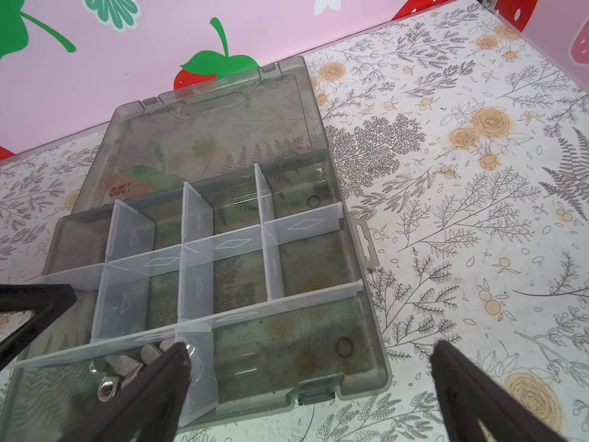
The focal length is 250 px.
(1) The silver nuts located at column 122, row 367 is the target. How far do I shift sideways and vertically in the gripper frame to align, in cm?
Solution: left: 17.1; down: 13.0
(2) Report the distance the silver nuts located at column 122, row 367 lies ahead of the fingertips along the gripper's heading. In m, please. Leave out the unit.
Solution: 0.083
